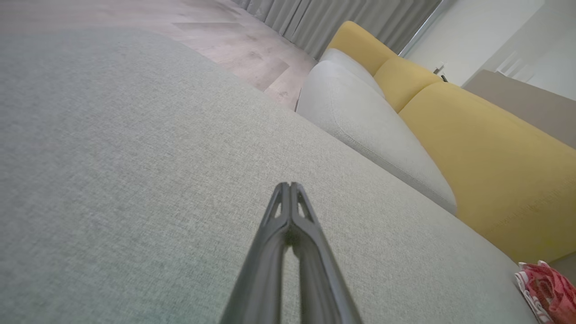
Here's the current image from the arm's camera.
* **sensor-to-point at (78, 20) distance:** 85.5 centimeters
* **distance camera to the point at (114, 277):** 10.9 centimeters
* **viewer distance to the point at (153, 180):** 15.2 centimeters
* **farther from lens, the point at (282, 34) or the point at (110, 235):** the point at (282, 34)
* **the point at (490, 55) camera range:** 147.1 centimeters
* **viewer distance to the point at (415, 25):** 292.2 centimeters
* **the point at (114, 277) to the point at (490, 55) straight line:** 222.0 centimeters
* **range the point at (415, 25) to the point at (282, 34):** 184.9 centimeters
